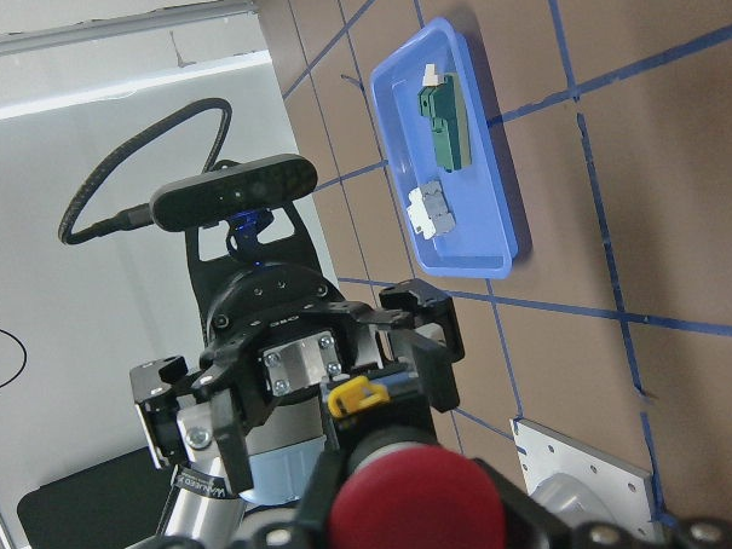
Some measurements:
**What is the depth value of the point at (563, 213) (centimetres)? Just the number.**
62.3

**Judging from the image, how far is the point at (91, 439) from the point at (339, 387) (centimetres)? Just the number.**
223.3

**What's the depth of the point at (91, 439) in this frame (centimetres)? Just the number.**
206.7

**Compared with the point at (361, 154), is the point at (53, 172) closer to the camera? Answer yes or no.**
No

